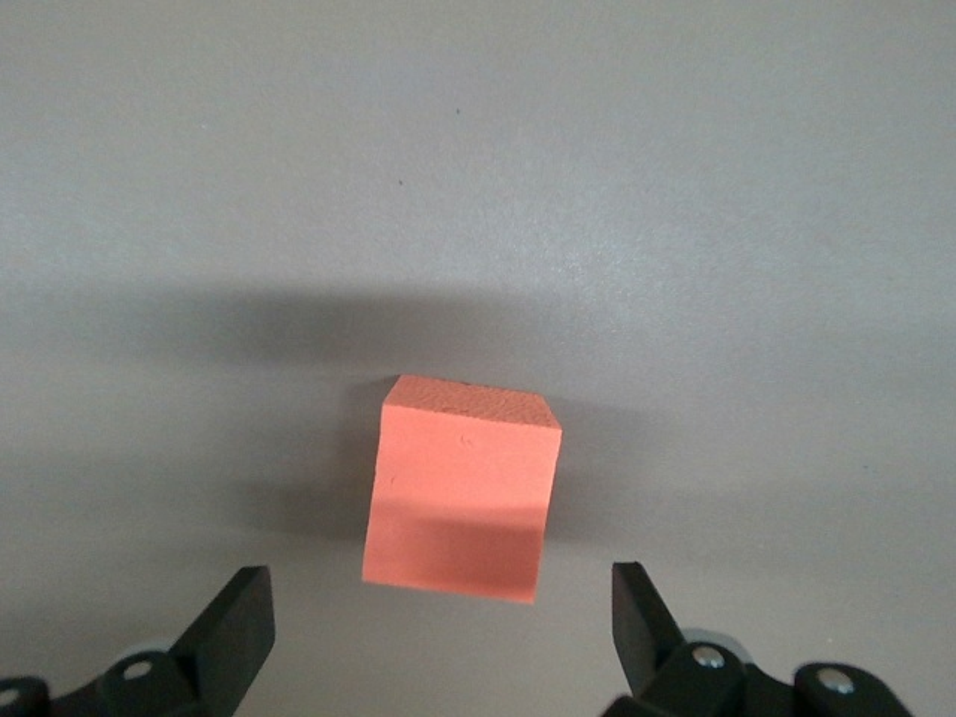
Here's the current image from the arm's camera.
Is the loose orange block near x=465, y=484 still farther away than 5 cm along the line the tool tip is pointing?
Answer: no
